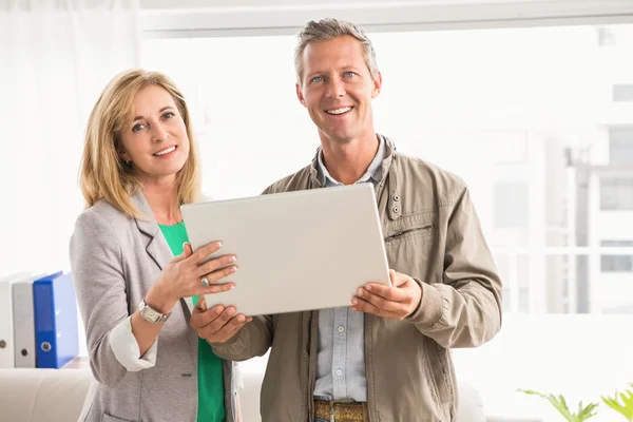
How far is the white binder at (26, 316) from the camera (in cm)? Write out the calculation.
Opposite edges: (25, 279), (23, 368)
True span ~ 37.0 cm
Span in pixels = sqrt((25 - 23)**2 + (368 - 279)**2) = 89 px
Focal length ~ 720 px
Distance from the camera = focal length * true span / span in pixels = 720 * 37.0 / 89 = 299.3 cm
